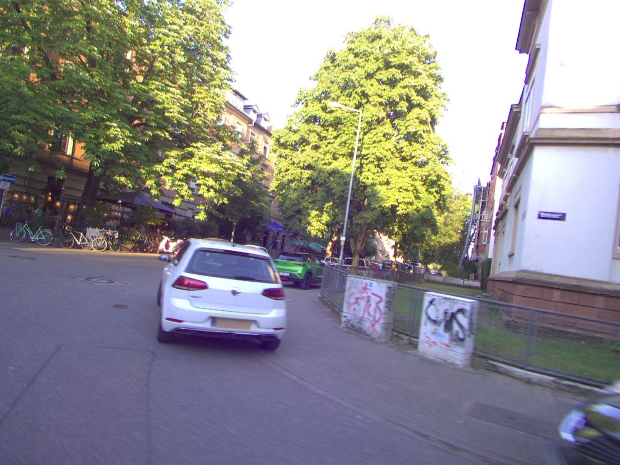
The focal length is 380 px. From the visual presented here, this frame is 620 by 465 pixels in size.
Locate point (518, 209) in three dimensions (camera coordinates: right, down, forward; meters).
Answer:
(7.30, -0.79, 13.66)

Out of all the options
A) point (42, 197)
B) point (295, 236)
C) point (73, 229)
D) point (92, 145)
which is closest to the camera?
point (92, 145)

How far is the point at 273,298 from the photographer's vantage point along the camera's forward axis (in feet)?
17.0

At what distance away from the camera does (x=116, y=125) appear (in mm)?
15478

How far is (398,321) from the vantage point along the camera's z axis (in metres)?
8.76

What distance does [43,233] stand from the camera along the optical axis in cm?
1782

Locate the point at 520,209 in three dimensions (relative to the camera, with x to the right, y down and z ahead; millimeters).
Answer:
(6793, -701, 12587)

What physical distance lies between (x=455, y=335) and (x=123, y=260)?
16.3m

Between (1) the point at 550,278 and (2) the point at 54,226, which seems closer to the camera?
(1) the point at 550,278

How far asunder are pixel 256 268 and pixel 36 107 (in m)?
12.8

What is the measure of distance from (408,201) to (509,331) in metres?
9.55

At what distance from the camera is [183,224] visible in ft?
98.4

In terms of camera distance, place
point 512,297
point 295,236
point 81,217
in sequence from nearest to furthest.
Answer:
point 512,297 < point 81,217 < point 295,236

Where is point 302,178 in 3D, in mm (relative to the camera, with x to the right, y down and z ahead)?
(-413, -2858, 21142)

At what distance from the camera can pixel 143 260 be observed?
19.6 m

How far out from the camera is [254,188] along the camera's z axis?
90.5 feet

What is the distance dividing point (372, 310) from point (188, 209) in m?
32.3

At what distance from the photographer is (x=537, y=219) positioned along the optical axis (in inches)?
391

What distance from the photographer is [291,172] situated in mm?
20789

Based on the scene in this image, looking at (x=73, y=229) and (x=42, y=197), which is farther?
(x=42, y=197)

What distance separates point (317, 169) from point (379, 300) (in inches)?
493

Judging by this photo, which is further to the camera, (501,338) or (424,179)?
(424,179)

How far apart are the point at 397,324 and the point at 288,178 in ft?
44.9
